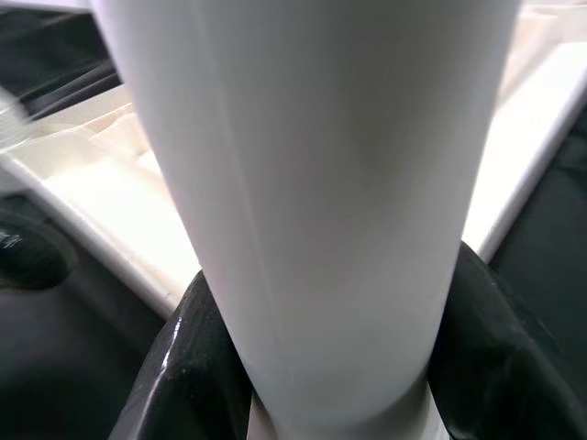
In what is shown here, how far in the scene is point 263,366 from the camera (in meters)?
0.060

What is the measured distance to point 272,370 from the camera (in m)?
0.059

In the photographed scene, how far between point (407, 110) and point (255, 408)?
0.055 m

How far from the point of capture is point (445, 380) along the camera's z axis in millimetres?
61

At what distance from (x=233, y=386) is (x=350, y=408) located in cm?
2.0

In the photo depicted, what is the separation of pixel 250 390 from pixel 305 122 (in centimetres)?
4.7

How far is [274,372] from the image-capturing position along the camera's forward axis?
0.196ft

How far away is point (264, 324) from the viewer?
0.056 m

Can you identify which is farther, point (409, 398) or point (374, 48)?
point (409, 398)

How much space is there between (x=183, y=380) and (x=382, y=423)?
0.035m

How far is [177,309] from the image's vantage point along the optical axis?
0.067 meters

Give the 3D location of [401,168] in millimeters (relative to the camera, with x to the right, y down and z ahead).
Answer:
(15, -7, 52)

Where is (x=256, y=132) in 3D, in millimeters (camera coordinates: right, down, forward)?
(-5, -11, 50)

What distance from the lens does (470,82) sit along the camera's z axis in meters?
0.048

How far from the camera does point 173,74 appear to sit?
48mm

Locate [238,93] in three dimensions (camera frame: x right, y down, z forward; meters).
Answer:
(-0.007, -0.016, 0.047)

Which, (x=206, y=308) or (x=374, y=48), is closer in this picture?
(x=374, y=48)

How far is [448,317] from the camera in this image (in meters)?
0.060

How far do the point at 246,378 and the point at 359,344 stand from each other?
22 mm
